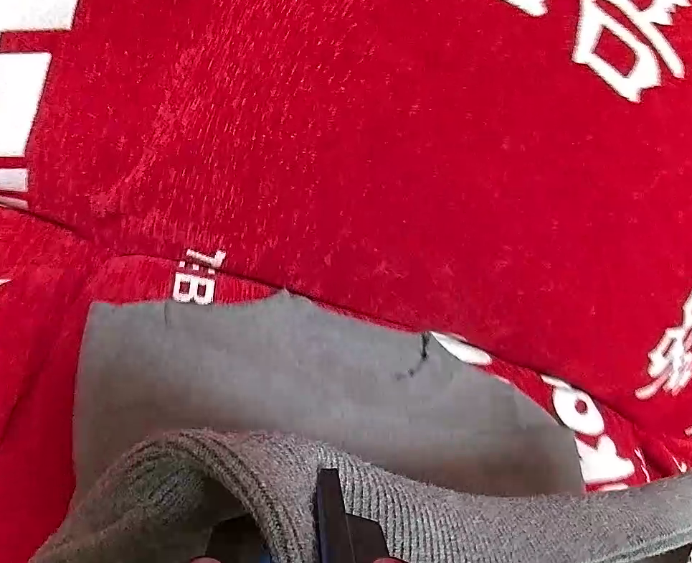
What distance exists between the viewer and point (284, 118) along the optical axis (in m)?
0.269

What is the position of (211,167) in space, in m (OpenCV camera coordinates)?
(-0.085, -0.077, 0.276)

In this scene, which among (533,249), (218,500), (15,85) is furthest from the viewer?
(533,249)

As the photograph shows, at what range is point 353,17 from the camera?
24.9cm

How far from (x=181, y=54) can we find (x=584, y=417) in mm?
458

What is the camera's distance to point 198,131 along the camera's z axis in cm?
26.5

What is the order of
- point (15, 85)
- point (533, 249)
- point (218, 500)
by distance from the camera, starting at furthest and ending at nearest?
point (533, 249)
point (15, 85)
point (218, 500)

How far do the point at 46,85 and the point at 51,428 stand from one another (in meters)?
0.220

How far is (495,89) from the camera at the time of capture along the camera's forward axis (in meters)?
0.271

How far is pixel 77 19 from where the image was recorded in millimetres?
212

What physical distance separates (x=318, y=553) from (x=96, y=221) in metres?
0.286

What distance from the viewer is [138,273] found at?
0.290m

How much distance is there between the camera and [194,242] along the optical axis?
0.980 ft

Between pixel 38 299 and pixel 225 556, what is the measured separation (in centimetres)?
25.1

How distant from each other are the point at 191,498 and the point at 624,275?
366 mm

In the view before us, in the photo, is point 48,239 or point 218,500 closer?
point 218,500

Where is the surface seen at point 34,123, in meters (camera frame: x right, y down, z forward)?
(-0.201, -0.118, 0.231)

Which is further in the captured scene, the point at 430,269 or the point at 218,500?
the point at 430,269

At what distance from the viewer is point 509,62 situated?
26.6 cm

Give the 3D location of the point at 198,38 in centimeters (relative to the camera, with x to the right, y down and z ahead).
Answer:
(-8.5, -15.8, 24.0)

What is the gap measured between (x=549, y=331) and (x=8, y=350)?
0.392 meters

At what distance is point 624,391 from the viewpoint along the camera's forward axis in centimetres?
38.2
